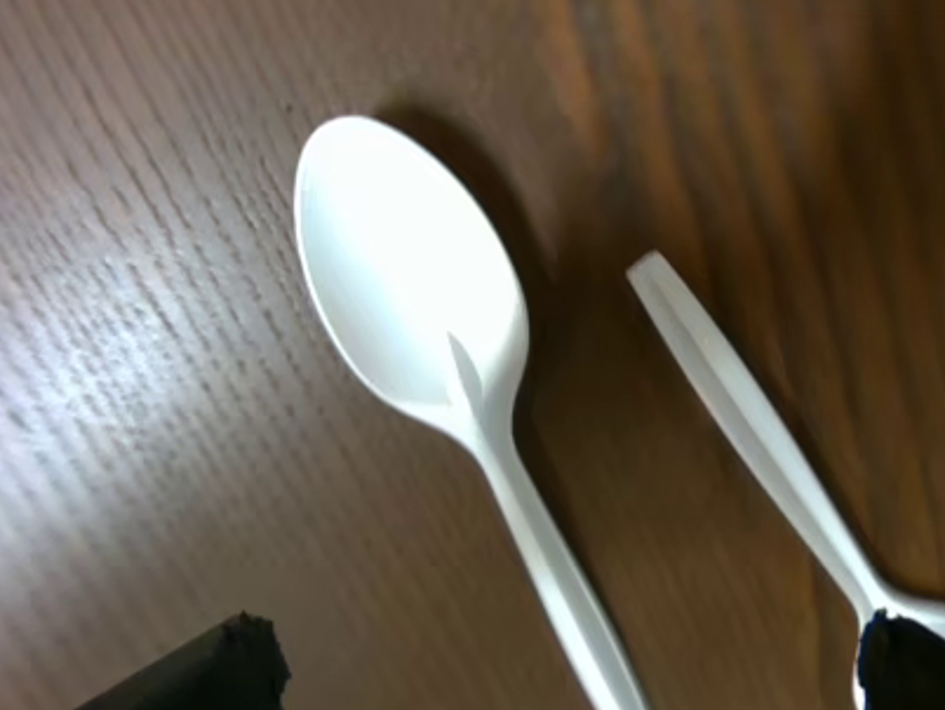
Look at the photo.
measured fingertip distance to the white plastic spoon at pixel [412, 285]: 0.08 m
